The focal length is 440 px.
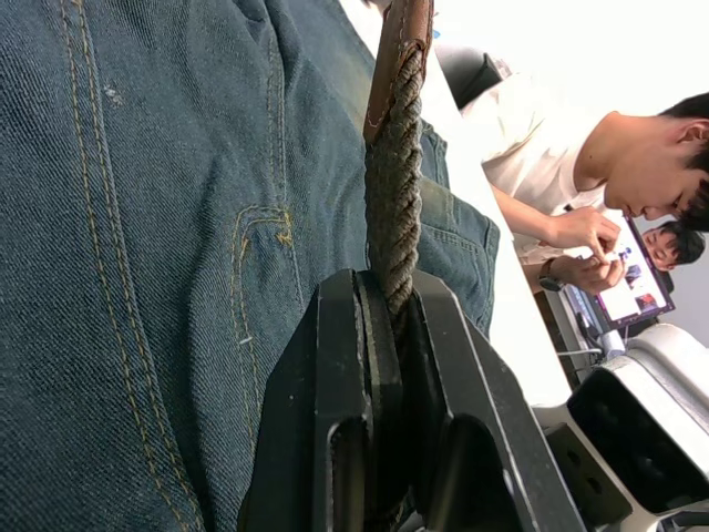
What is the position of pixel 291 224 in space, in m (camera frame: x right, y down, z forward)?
(-0.028, -0.019, 0.203)

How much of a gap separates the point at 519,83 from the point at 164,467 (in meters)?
0.89

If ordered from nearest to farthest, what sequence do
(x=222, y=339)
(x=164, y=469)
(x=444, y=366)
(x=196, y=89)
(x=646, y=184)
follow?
1. (x=444, y=366)
2. (x=164, y=469)
3. (x=222, y=339)
4. (x=196, y=89)
5. (x=646, y=184)

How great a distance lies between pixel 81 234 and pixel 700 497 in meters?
0.19

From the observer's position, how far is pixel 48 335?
0.368 feet

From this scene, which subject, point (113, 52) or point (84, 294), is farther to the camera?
point (113, 52)

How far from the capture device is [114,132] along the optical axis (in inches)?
5.79

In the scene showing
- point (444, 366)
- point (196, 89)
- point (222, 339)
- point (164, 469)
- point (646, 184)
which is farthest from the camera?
point (646, 184)

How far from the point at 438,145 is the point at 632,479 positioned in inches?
16.89

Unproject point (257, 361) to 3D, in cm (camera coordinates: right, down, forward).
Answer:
(-3.4, 3.5, 15.8)

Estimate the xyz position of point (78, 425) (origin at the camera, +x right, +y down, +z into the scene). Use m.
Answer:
(-0.070, 0.041, 0.110)

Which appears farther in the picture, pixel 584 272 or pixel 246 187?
pixel 584 272

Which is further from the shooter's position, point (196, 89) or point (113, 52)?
point (196, 89)

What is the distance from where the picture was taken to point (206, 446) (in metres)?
0.13

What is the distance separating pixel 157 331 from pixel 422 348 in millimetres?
100

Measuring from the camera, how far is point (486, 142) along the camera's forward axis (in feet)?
2.72

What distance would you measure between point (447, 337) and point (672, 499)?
0.383ft

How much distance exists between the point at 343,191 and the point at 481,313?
17.9 centimetres

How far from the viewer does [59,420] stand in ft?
0.35

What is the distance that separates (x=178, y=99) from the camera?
0.18 m

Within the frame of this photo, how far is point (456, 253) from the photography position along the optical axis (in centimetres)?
34.5

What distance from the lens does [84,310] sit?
4.75 inches

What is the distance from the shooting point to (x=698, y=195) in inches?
30.28
